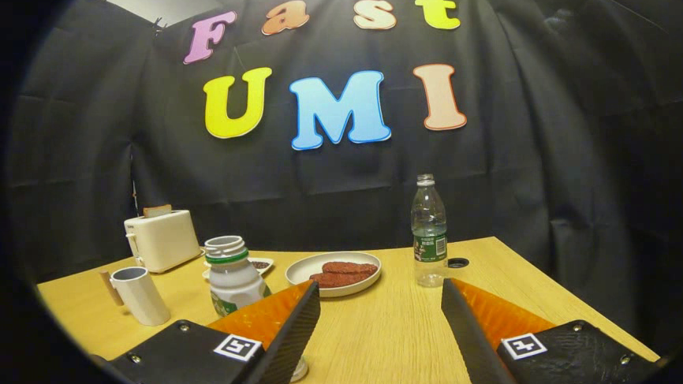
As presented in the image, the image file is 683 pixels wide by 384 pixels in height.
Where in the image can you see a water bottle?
(429,229)

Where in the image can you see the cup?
(139, 294)

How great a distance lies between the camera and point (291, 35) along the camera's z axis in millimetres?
874

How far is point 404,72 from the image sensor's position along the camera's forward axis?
0.817 meters

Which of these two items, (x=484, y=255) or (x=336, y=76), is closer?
(x=484, y=255)

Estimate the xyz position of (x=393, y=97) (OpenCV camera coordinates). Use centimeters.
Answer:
(17.2, -37.5, 82.3)

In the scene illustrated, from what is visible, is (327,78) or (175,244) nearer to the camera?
(175,244)

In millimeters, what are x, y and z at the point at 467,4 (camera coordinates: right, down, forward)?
(522, -989, 764)

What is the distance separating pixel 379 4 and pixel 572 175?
1088 mm

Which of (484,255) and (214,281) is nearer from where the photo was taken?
(214,281)

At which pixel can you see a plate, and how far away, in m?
(302, 272), 0.528 m

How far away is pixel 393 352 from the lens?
244 mm

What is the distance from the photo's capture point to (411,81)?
2.673ft

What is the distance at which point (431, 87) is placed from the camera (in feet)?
2.642

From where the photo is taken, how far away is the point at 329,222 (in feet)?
2.819

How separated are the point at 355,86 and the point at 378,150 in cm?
28.2

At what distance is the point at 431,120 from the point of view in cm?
80.8

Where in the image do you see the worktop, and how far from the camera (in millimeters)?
[378,362], 229 millimeters

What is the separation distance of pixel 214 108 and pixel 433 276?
101.6 cm

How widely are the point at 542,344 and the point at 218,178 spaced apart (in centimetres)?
102.2

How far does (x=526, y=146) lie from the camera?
69.8 cm
